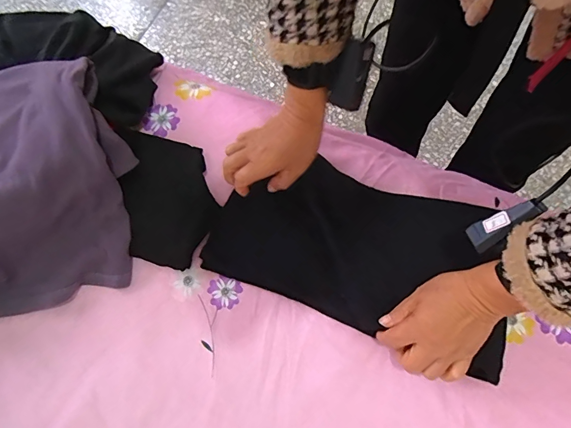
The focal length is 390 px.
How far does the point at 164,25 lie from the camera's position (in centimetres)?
136.2

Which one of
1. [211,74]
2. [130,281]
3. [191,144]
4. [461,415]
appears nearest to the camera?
[461,415]

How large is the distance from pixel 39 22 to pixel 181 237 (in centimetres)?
42.4

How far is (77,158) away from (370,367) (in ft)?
1.450

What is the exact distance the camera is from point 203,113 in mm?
608

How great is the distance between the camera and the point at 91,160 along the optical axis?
0.472 meters

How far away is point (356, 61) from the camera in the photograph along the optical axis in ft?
1.314

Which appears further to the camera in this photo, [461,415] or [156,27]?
[156,27]

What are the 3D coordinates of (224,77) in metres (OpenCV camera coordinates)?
(-0.206, -0.458, 1.291)

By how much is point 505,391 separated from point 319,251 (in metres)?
0.269

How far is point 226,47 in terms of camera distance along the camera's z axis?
4.359 ft

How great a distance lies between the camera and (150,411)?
1.509ft

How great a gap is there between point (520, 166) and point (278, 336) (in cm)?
47.9

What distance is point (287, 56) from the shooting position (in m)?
0.400

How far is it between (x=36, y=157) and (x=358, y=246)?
0.417 metres

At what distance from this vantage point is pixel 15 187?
0.449m

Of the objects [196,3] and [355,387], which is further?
[196,3]

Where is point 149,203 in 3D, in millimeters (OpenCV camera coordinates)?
(-190, -15, 531)

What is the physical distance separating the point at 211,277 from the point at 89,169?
208 millimetres

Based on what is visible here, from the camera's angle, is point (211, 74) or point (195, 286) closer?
point (195, 286)

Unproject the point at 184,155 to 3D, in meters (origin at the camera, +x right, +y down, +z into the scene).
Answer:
(-0.151, -0.088, 0.571)

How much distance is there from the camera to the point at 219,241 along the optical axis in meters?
0.525

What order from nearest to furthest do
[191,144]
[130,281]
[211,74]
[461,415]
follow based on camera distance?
[461,415], [130,281], [191,144], [211,74]
